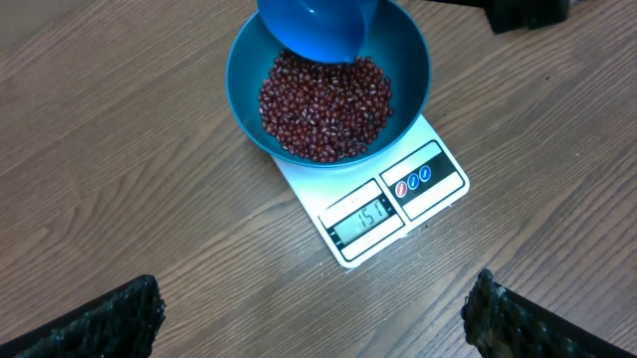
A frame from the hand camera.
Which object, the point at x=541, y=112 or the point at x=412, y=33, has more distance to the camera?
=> the point at x=541, y=112
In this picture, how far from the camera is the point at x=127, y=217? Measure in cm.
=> 35.2 cm
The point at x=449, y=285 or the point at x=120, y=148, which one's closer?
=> the point at x=449, y=285
